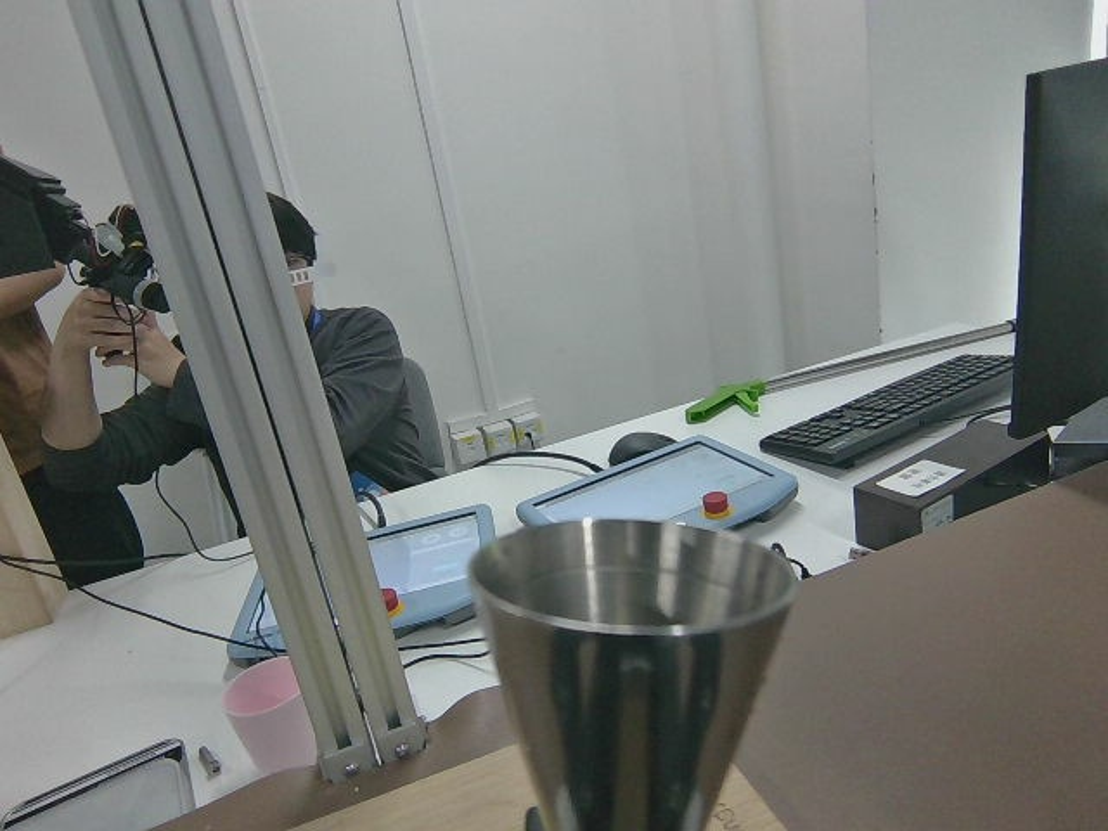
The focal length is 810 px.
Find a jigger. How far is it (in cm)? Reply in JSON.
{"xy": [632, 632], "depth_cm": 13.9}
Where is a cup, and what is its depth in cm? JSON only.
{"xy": [264, 702], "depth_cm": 67.3}
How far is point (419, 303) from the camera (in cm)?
238.3
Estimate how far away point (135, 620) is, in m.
0.99
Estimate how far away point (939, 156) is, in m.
2.05
